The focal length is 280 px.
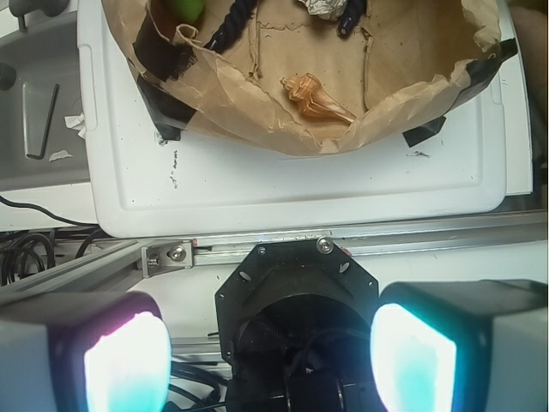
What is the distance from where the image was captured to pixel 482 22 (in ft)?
0.485

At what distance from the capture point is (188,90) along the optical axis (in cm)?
15.5

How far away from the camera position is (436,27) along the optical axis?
0.245m

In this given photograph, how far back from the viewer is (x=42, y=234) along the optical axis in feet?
0.997

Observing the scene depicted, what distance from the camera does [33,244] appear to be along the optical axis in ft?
0.999

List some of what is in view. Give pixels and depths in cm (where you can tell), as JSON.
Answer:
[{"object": "paper", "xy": [324, 8]}, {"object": "shell", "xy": [316, 97], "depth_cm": 24.9}, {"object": "aluminium rail", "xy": [227, 257], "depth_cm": 28.9}]

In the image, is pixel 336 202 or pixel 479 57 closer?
pixel 479 57

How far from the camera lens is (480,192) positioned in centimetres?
27.3

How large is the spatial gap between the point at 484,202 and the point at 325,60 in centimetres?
21.3

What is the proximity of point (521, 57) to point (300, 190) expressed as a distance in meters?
0.274

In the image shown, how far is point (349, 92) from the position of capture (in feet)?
0.866

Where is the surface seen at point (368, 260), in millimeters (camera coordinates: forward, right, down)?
(284, 109, 51)

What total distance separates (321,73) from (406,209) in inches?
6.09

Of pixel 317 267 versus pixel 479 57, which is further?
pixel 317 267

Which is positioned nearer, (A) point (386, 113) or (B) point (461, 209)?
(A) point (386, 113)

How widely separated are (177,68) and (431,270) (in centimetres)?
29.1

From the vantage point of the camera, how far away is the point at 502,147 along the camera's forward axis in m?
0.269

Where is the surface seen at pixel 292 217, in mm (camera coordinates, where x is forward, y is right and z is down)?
(281, 32, 8)
